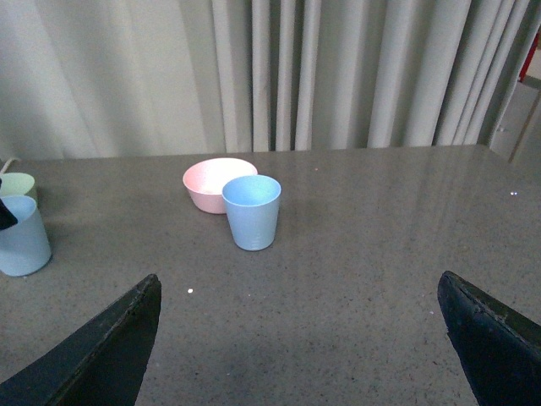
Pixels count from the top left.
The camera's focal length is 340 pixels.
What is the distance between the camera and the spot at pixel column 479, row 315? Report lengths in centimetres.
8.1 centimetres

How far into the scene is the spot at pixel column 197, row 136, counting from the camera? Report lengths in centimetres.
69.2 centimetres

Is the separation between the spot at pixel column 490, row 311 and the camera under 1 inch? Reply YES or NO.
NO

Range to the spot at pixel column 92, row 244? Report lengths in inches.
18.5 inches

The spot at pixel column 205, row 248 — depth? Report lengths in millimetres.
460 millimetres

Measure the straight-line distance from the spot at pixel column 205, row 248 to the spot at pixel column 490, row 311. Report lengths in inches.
16.0 inches

